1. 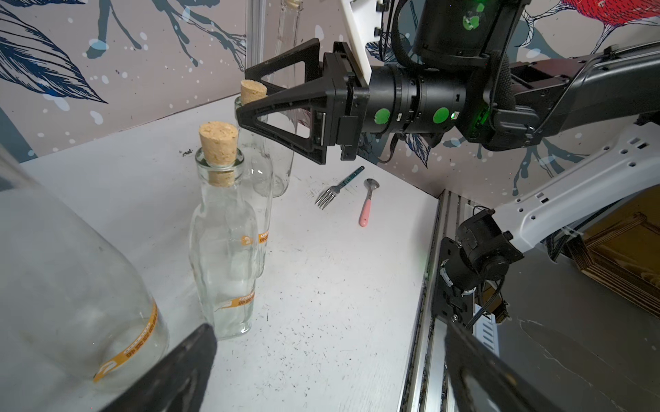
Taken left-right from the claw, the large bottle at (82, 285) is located 160 millimeters left.
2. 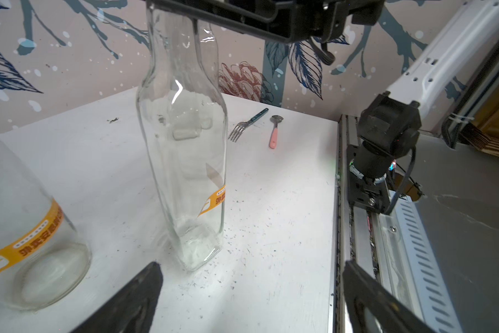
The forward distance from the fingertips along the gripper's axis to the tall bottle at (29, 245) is 50 millimeters.
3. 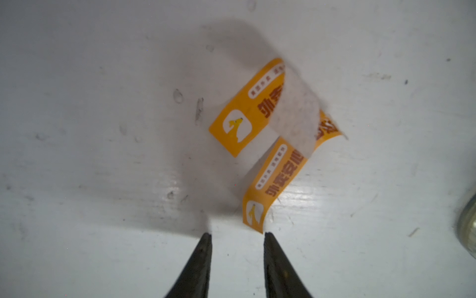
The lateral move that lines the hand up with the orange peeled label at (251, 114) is 7 millimeters right.
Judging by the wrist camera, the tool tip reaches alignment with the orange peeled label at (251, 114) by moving up.
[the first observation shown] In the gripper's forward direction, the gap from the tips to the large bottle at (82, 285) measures 49 millimeters.
